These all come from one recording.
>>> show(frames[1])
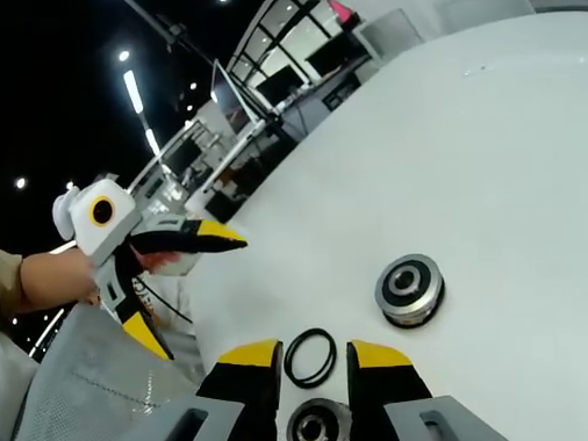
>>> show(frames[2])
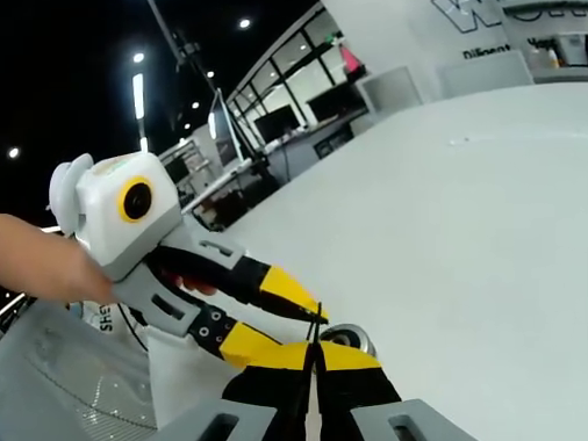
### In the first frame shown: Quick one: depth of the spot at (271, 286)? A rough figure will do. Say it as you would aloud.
Twenty-seven centimetres

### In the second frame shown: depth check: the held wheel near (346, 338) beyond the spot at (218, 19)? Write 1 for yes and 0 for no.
0

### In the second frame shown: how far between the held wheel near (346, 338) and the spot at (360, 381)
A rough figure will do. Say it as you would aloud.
Seven centimetres

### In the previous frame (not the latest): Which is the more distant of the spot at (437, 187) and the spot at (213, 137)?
The spot at (213, 137)

